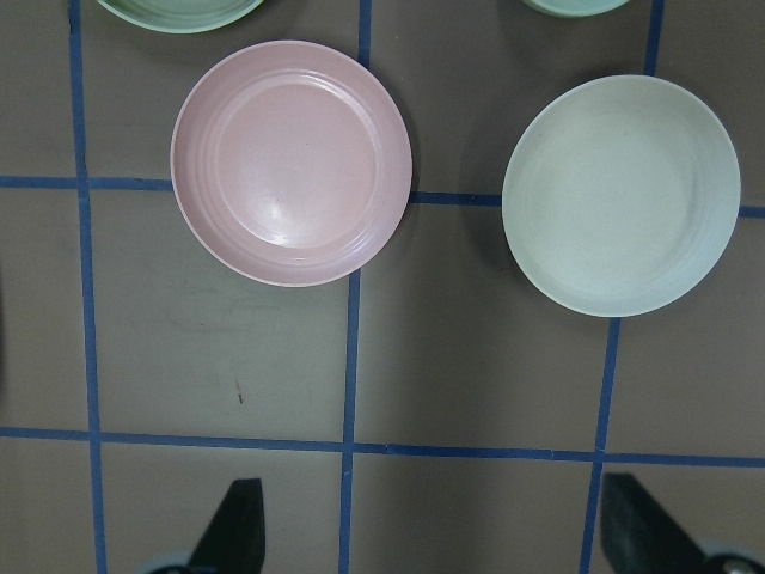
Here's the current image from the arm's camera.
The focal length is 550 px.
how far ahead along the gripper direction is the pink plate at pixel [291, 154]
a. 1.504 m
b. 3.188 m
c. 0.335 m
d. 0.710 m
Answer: c. 0.335 m
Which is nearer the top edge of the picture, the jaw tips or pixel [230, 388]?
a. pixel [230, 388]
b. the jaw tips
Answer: a. pixel [230, 388]
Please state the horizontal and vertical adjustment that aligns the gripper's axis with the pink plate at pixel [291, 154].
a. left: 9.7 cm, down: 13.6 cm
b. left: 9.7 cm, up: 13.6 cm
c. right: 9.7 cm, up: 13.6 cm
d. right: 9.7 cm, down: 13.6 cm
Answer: b. left: 9.7 cm, up: 13.6 cm
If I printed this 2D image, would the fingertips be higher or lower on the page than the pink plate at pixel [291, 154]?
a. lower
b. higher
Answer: a. lower
